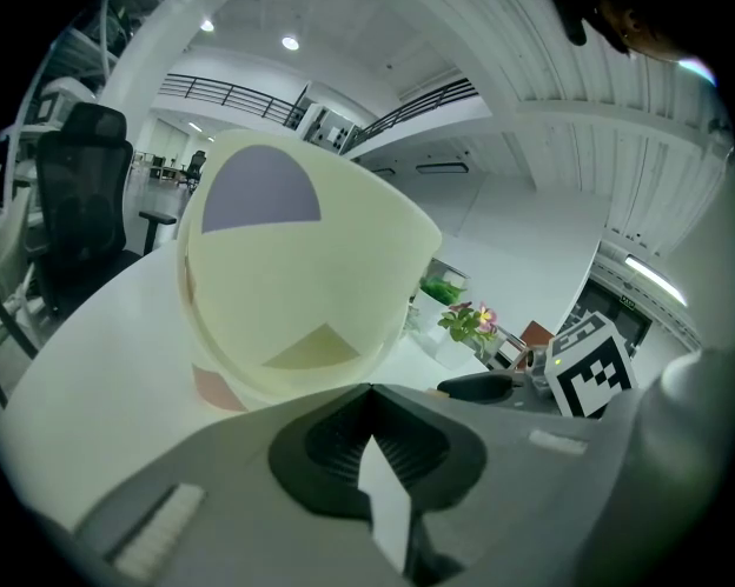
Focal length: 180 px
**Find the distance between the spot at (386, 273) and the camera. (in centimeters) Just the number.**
7.6

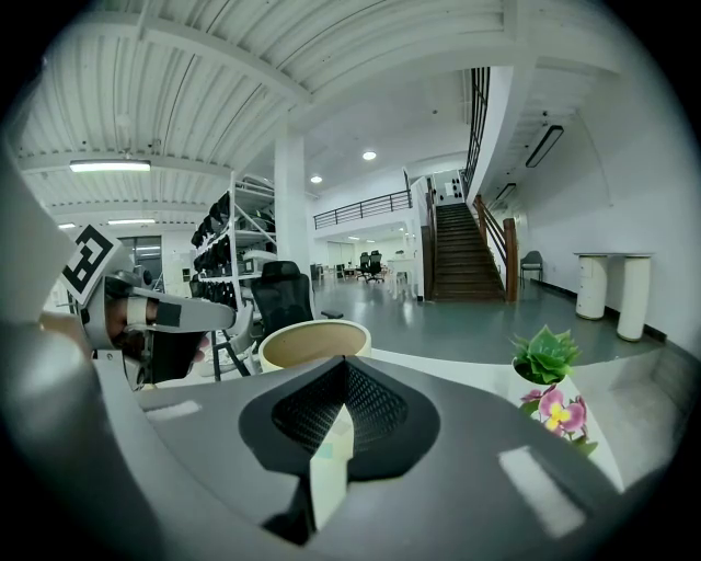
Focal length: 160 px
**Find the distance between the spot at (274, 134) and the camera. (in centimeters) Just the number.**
166.4

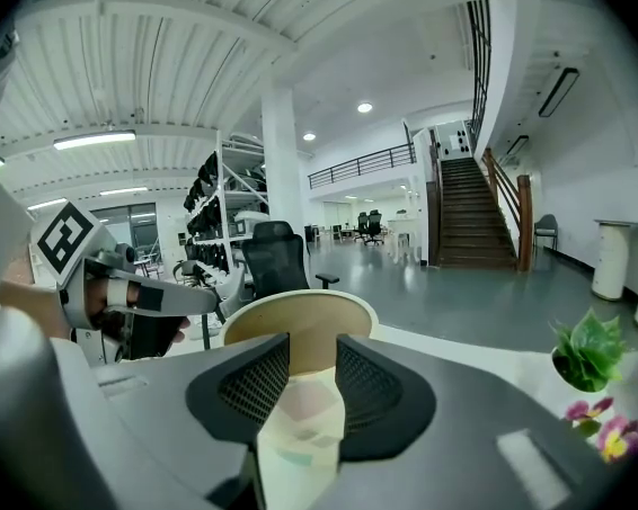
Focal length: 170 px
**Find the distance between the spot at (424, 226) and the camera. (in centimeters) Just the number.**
228.9

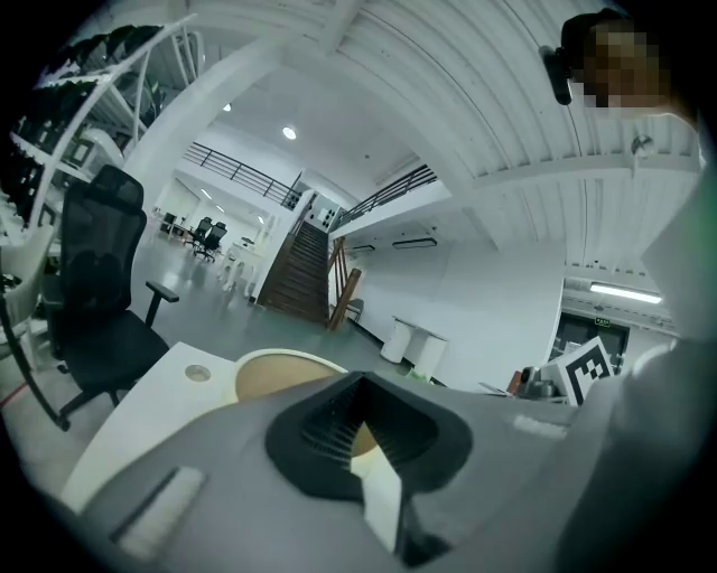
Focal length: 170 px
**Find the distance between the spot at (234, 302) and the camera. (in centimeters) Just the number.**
205.0

